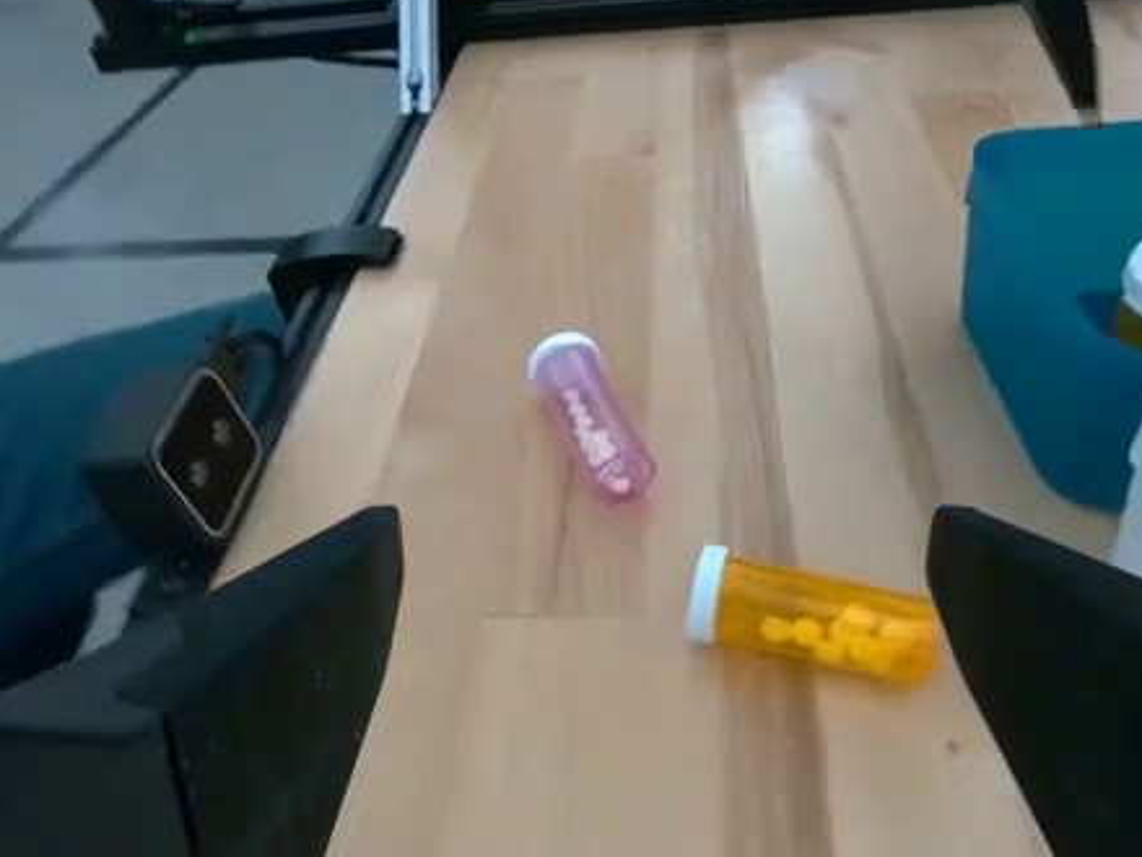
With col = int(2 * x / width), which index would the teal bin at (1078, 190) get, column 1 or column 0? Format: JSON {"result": "column 1"}
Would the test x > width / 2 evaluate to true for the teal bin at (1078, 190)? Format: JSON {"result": "yes"}
